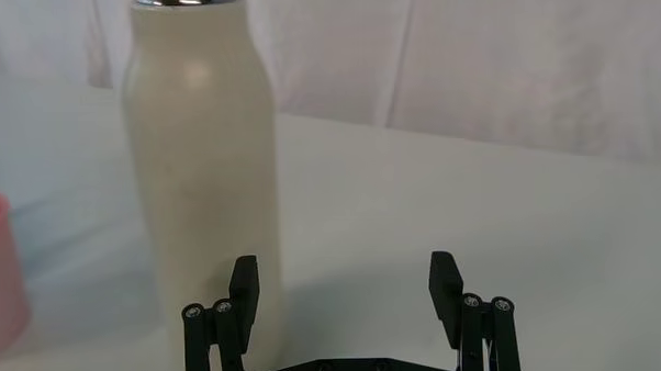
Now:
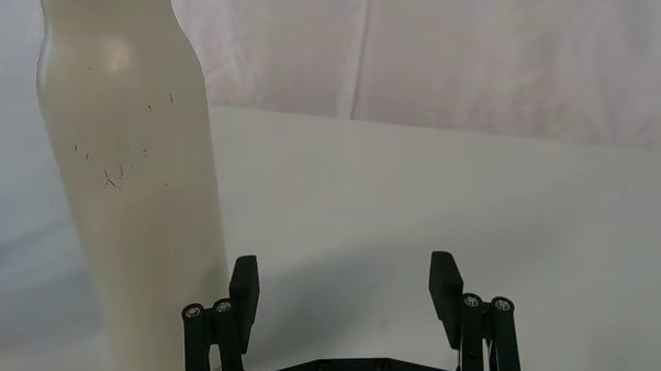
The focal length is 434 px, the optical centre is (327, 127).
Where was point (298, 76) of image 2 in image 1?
[335, 83]
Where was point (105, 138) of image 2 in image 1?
[185, 152]
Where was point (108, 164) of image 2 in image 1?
[185, 175]
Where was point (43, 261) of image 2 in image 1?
[99, 258]
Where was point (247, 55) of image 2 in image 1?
[285, 61]
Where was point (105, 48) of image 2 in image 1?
[190, 68]
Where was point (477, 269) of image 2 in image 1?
[520, 286]
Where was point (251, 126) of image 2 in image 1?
[289, 132]
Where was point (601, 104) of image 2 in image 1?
[644, 122]
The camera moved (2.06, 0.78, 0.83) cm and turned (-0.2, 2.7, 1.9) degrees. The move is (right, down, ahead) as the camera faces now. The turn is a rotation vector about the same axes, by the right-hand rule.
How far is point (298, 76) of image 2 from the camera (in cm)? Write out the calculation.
Same point in image 1: (335, 83)
Lens distortion: small
Corrected for the turn = (335, 83) rotated by (0.2, -2.7, -1.9) degrees = (313, 82)
Disparity in x = 313 - 298 = 15 px
Pixels from centre = 313 - 327 = -14 px
Depth = (focal length * move right - pixels from centre * move ahead) / disparity = (434 * 2.06 - (-14) * 0.83) / 15 = (894.04 - (-11.62)) / 15 = 905.66 / 15 = 60.4 cm
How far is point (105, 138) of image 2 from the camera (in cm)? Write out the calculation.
Same point in image 1: (185, 152)
Lens distortion: small
Corrected for the turn = (185, 152) rotated by (0.2, -2.7, -1.9) degrees = (163, 156)
Disparity in x = 163 - 105 = 58 px
Pixels from centre = 163 - 327 = -164 px
Depth = (focal length * move right - pixels from centre * move ahead) / disparity = (434 * 2.06 - (-164) * 0.83) / 58 = (894.04 - (-136.12)) / 58 = 1030.16 / 58 = 17.8 cm
